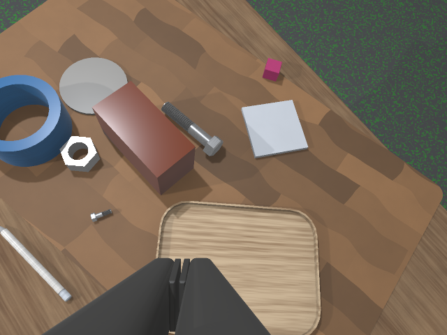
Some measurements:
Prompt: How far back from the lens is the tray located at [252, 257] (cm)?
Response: about 43.0 cm

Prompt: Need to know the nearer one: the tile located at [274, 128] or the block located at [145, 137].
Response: the block

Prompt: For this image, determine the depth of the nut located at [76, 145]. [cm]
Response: about 44.7 cm

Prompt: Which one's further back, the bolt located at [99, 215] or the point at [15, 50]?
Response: the point at [15, 50]

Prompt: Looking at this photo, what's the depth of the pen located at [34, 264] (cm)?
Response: about 39.7 cm

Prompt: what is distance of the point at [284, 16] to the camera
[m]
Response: about 1.630 m

